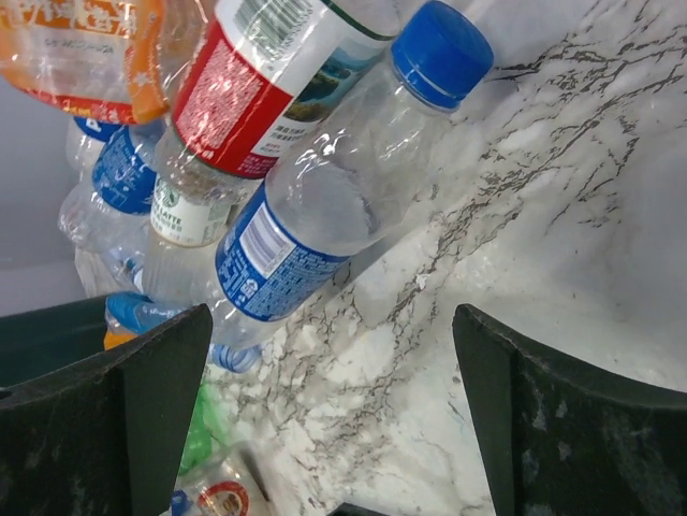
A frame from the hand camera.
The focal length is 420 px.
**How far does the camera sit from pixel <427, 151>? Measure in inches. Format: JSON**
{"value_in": 6.7}

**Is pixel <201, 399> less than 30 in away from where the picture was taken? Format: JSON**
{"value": true}

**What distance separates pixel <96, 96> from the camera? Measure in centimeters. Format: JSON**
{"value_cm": 27.3}

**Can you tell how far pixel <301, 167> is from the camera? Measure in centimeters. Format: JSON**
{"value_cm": 16.0}

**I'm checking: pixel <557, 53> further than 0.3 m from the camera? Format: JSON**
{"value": false}

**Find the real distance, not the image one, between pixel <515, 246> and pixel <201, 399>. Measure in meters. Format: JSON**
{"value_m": 0.389}

